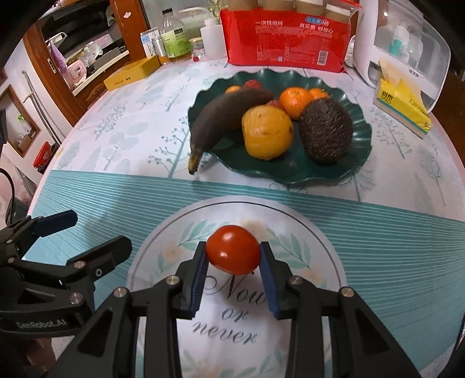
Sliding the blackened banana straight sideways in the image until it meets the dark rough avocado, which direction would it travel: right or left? right
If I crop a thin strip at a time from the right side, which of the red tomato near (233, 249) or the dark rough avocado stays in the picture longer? the red tomato
